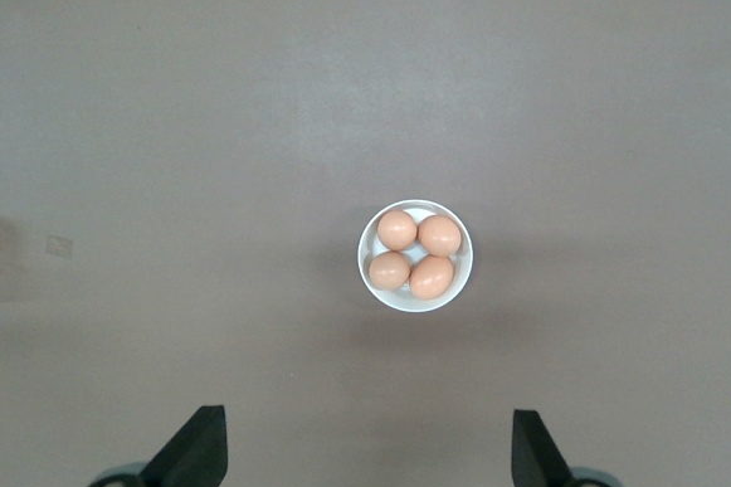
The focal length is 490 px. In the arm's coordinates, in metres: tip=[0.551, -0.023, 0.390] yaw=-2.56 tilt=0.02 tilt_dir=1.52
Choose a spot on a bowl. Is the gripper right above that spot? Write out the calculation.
Bowl: at (415, 256)
Spot straight below the gripper: (395, 255)
Gap right in the image ≈ 0.021 m
Gap up in the image ≈ -0.004 m
Image right, in the arm's axes = (cos(yaw), sin(yaw)) = (cos(-2.56), sin(-2.56)) = (-0.836, -0.549)
Image up, in the arm's axes = (-sin(yaw), cos(yaw)) = (0.549, -0.836)
Move = gap right × image right + gap up × image up = 0.021 × (-0.836, -0.549) + (-0.004) × (0.549, -0.836) = (-0.020, -0.008) m
Goal = tip + move = (0.551, -0.023) + (-0.020, -0.008) = (0.531, -0.031) m
Distance to move = √((-0.020)² + (-0.008)²) = 0.022 m
Lined up (within 0.02 m)? 0.022 ≥ 0.02, so no
